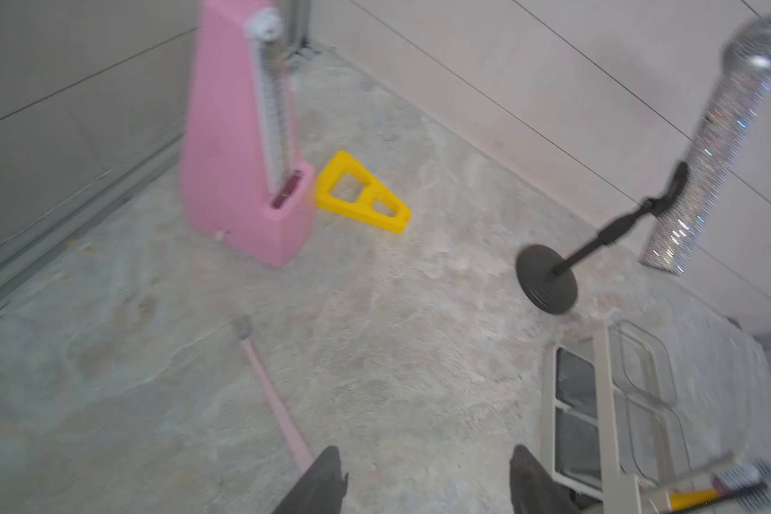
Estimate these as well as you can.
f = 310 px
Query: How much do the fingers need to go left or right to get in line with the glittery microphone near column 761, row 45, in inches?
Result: 12 inches right
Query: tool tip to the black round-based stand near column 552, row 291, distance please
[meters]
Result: 0.41 meters
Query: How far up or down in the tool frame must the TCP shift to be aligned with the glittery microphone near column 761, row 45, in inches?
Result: 5 inches up
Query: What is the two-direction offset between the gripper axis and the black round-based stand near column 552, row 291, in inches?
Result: 7 inches right / 5 inches down
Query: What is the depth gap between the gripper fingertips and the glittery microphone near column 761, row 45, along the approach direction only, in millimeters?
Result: 269 millimeters
